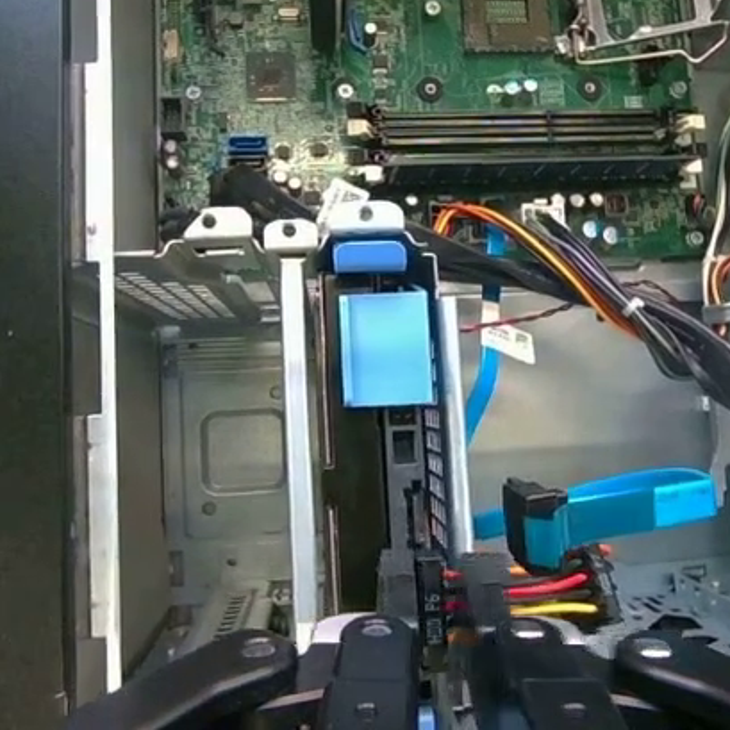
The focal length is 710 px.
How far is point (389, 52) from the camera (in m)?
0.321
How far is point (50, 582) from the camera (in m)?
0.135
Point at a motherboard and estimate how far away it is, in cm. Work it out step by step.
Location: (370, 29)
Opposite edges: (161, 66), (689, 66)
Size in pixels = 689 − 161 = 528 px
True size ≈ 24.3 cm
Depth = focal length × true size / size in pixels = 710 × 24.3 / 528 = 32.7 cm
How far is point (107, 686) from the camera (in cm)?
14.0
